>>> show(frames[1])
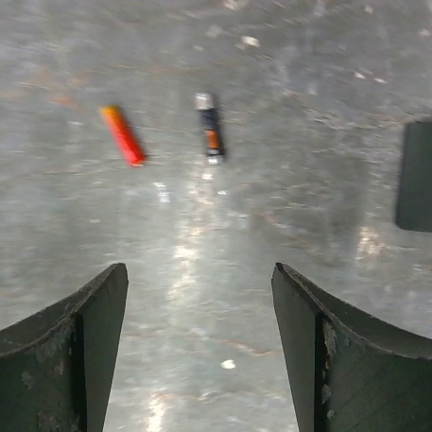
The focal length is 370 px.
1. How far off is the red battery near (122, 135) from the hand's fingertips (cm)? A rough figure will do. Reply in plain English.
The Euclidean distance from the gripper fingertips to the red battery near (122, 135) is 13 cm.
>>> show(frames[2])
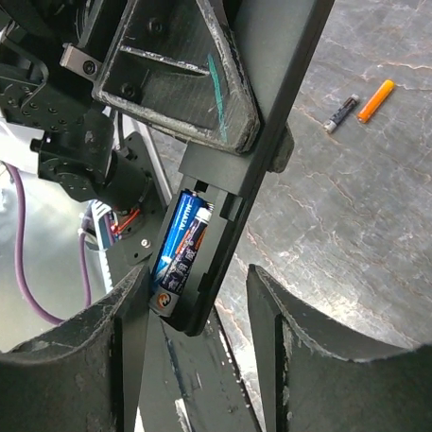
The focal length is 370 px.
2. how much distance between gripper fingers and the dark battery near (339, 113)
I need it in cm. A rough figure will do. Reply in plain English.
The Euclidean distance from the gripper fingertips to the dark battery near (339, 113) is 28 cm.
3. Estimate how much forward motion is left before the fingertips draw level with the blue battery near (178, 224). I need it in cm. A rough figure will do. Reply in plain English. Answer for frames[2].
The axial distance from the jaws to the blue battery near (178, 224) is 1 cm.
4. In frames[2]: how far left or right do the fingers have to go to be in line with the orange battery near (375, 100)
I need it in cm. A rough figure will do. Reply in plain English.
Relative to the jaws, the side-to-side position of the orange battery near (375, 100) is 17 cm to the right.
